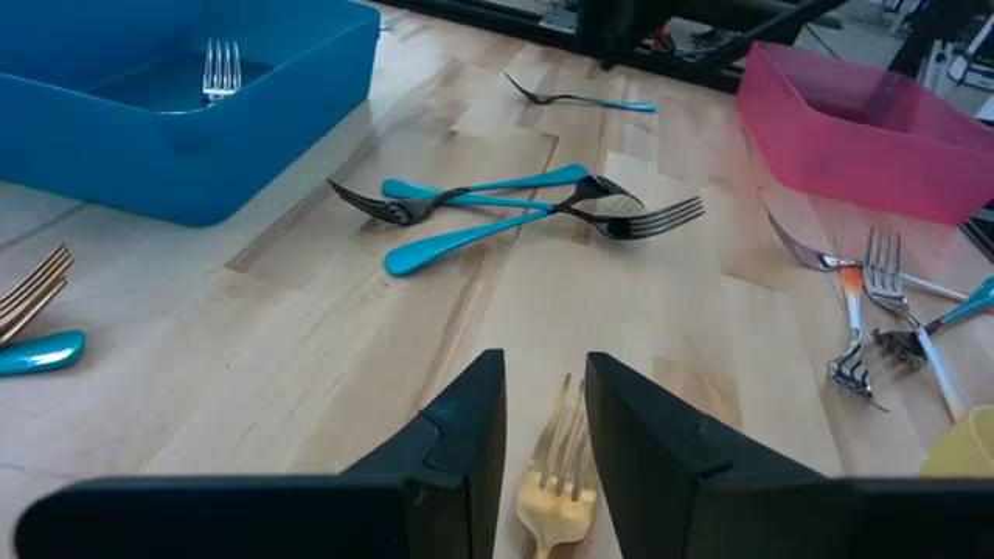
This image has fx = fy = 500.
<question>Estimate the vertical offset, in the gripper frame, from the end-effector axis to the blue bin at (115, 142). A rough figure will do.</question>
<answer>0.04 m up.</answer>
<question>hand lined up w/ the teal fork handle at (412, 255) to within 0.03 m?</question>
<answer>No.</answer>
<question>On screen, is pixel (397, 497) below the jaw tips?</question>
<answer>Yes.</answer>
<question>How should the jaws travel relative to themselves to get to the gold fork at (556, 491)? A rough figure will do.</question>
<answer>0.01 m to the right, then 0.08 m down, then 0.05 m forward.</answer>
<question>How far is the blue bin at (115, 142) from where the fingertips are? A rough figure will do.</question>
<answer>Roughly 0.24 m.</answer>
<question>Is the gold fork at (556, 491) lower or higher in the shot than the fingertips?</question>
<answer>Lower.</answer>
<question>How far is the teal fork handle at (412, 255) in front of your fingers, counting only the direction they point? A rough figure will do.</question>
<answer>Roughly 0.17 m.</answer>
